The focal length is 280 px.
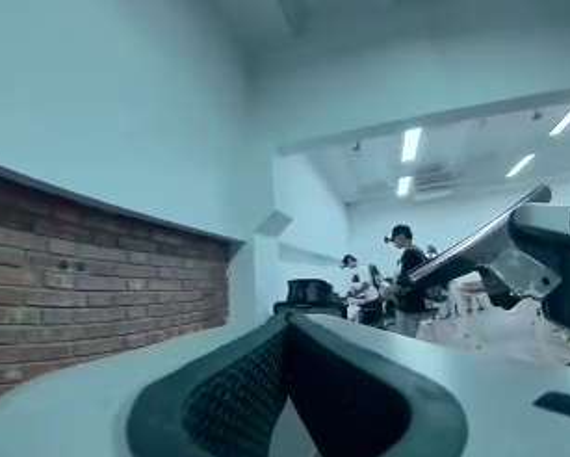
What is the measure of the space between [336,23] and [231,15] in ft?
3.007

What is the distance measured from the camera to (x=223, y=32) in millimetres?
1785

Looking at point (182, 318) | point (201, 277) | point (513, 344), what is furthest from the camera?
point (513, 344)

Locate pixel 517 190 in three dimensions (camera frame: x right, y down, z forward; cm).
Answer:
(488.3, -61.3, 496.4)

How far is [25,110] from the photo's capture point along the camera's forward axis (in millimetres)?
582

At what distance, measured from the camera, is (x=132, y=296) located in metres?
1.119

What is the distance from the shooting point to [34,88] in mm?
596

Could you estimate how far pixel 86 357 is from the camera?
871 millimetres

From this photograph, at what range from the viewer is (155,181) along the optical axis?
1.122m

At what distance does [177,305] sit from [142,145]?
806 mm

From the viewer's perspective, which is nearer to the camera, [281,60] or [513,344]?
[281,60]

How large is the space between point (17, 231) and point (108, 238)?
0.368 m

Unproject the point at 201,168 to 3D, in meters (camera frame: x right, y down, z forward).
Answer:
(-0.455, -0.321, 1.459)

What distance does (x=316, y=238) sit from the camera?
11.917 ft

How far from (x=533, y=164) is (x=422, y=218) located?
2833mm

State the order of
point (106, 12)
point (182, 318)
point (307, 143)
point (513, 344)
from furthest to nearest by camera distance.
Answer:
point (513, 344) > point (307, 143) > point (182, 318) > point (106, 12)

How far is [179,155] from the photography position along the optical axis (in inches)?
50.47

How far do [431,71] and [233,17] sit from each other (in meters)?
1.598

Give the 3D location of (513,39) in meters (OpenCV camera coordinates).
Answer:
(1.807, -1.364, 1.520)

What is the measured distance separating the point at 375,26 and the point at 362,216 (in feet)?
13.821

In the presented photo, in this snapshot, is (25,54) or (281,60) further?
(281,60)

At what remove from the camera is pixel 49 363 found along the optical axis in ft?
2.410

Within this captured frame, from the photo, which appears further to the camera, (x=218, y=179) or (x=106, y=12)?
(x=218, y=179)
